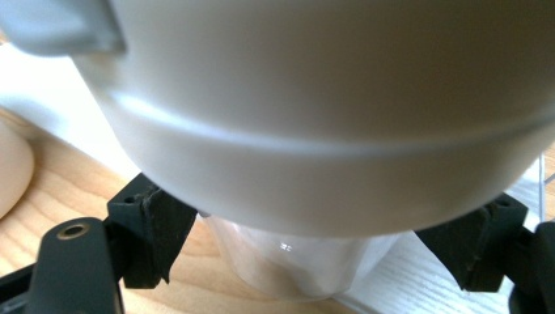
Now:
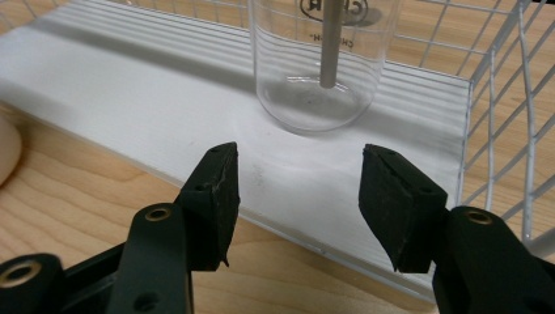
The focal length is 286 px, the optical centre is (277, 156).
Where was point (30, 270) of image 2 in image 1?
on the gripper
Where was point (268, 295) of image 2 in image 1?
out of view
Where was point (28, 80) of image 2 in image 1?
[43, 90]
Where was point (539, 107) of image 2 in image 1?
out of view
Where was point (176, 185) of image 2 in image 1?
hidden
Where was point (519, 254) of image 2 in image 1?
on the gripper
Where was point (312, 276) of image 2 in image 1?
out of view
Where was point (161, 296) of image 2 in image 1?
on the gripper
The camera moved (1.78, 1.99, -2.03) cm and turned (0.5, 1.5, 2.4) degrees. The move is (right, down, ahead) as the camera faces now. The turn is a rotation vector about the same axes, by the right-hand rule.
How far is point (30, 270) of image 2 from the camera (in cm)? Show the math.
In image 1: it moves with the camera, so can't triangulate
Estimated depth ≈ 5.3 cm
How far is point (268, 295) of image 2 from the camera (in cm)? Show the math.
In image 1: out of view, so can't triangulate
Estimated depth ≈ 13.0 cm
